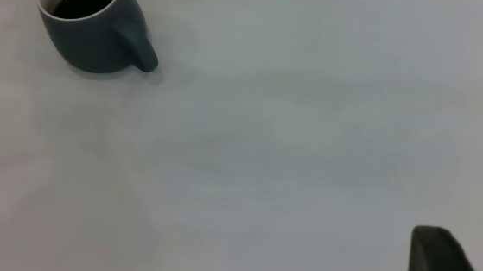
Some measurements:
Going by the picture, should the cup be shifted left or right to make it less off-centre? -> Right
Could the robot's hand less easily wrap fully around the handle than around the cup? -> No
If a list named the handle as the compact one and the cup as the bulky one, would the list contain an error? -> No
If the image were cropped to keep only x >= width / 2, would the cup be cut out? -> Yes
